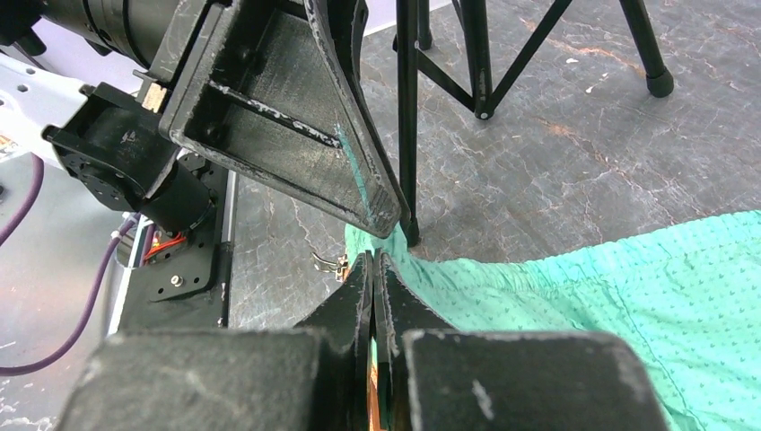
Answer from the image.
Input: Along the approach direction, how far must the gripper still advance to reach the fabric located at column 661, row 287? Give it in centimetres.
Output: 3.5 cm or so.
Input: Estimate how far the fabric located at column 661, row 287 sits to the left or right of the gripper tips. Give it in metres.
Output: Close to 0.176 m to the right.
